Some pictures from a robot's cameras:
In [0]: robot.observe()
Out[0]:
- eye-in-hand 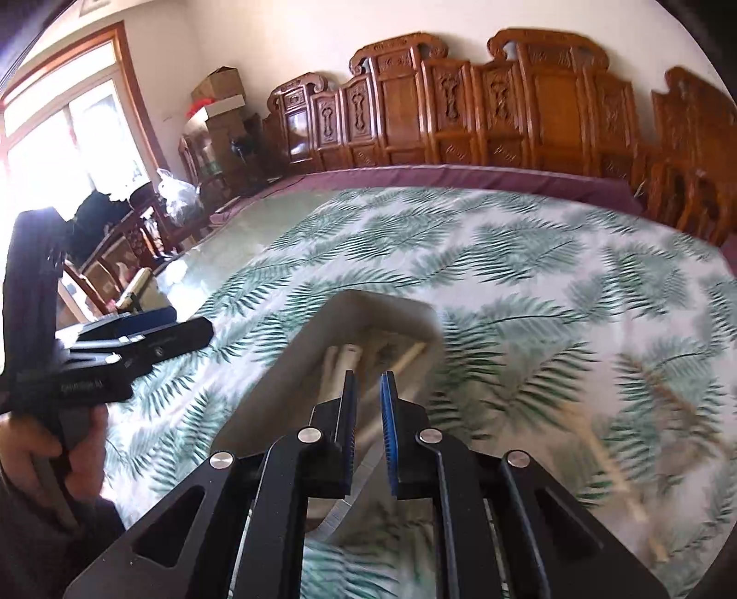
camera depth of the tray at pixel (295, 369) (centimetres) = 25.3
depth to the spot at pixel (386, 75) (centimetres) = 100.6
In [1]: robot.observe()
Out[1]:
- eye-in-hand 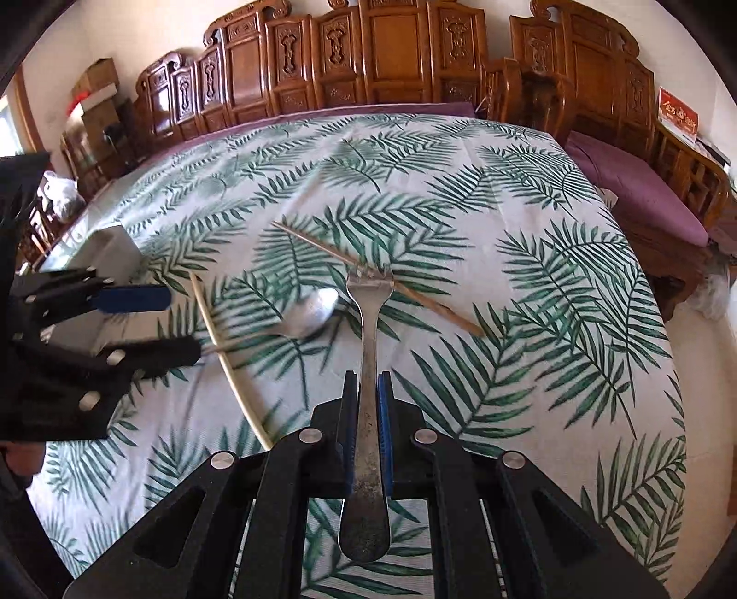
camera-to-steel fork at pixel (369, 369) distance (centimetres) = 12.3
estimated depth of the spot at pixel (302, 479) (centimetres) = 6.6
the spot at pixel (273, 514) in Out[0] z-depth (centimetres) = 5.0
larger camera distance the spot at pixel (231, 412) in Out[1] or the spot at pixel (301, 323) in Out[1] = spot at pixel (301, 323) in Out[1]
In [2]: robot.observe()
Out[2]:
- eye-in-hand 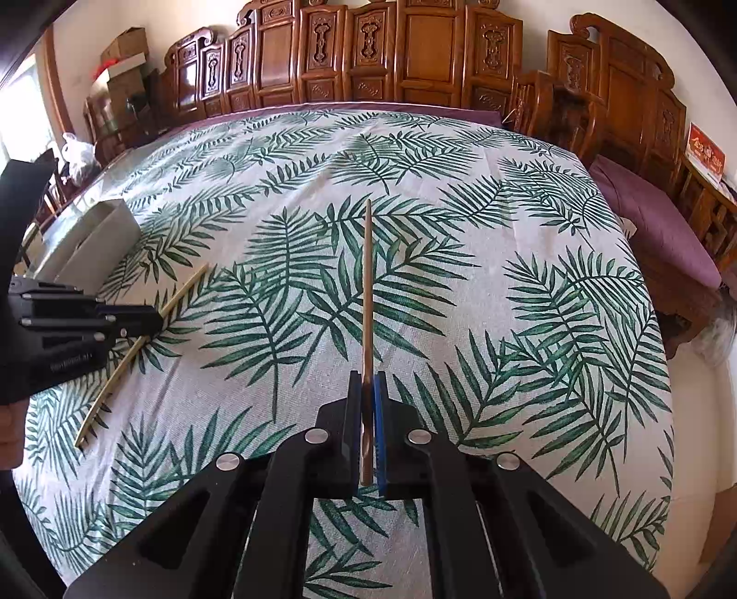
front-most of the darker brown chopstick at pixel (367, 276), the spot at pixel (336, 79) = darker brown chopstick at pixel (367, 276)
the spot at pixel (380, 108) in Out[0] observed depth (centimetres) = 112.5
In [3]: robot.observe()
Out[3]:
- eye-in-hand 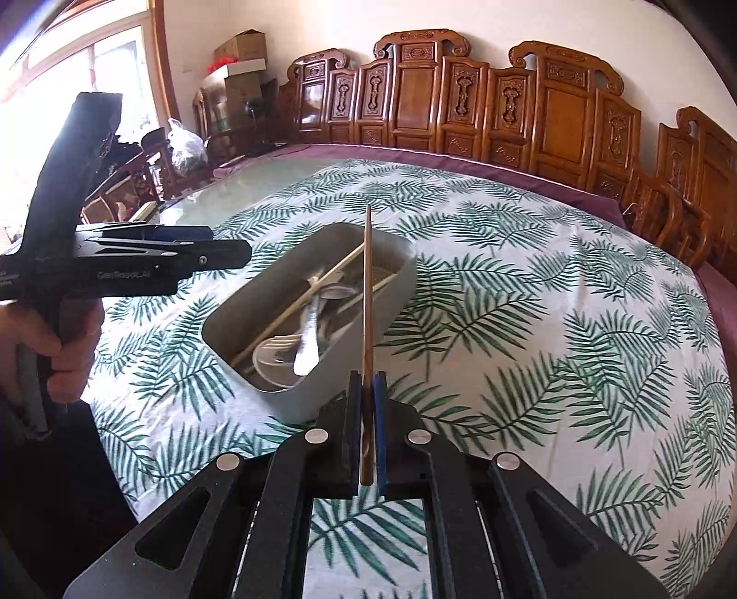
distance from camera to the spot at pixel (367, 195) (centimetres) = 51.5
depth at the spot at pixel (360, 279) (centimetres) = 32.1
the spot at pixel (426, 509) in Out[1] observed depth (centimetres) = 10.9
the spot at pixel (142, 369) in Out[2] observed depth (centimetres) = 15.2
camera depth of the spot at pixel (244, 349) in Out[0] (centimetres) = 33.9
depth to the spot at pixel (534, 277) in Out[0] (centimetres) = 30.6
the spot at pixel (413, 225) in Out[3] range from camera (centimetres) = 41.2
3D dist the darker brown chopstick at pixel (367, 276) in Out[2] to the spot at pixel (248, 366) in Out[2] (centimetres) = 8.8
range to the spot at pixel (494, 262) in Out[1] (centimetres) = 19.4
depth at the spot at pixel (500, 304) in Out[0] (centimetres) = 29.1
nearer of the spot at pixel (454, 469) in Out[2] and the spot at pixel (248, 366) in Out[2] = spot at pixel (454, 469) in Out[2]
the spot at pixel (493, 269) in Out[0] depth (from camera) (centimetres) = 33.7
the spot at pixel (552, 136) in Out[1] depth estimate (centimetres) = 44.4
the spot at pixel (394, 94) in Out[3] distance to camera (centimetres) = 112.4
